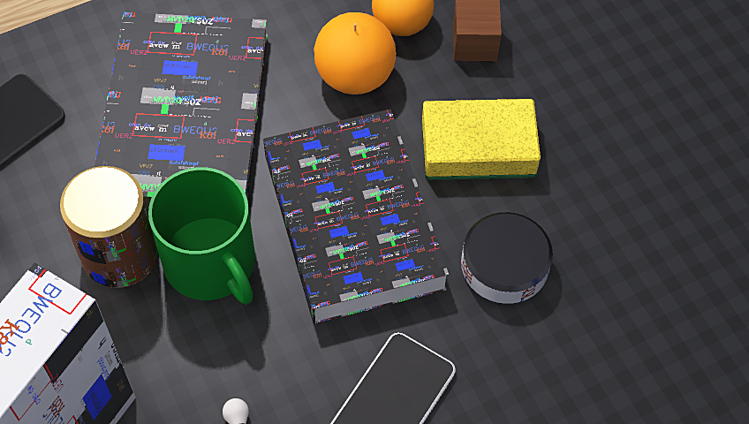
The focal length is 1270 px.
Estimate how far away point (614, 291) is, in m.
1.221
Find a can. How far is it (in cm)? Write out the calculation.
Location: (506, 257)
Edge pixels: (493, 301), (519, 214)
Span in pixels = √((519 - 493)² + (301 - 214)²) = 91 px
Real span ≈ 8.8 cm
Depth = focal length · real span / span in pixels = 1270 · 8.8 / 91 = 122.8 cm
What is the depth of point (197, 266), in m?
1.146
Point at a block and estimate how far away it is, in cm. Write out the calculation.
Location: (476, 30)
Edge pixels: (453, 30), (500, 30)
Span in pixels = 500 - 453 = 47 px
Real span ≈ 4.8 cm
Depth = focal length · real span / span in pixels = 1270 · 4.8 / 47 = 129.7 cm
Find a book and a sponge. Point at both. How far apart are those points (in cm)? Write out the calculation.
Book: at (183, 97), depth ≈ 129.1 cm
Sponge: at (480, 139), depth ≈ 126.0 cm
Difference in the image plane ≈ 30.2 cm
Depth difference = 129.1 - 126.0 = 3.1 cm
Straight-line distance = √(difference in the image plane² + depth difference²) = √(30.2² + 3.1²) = 30.4 cm
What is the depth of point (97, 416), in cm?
109.9
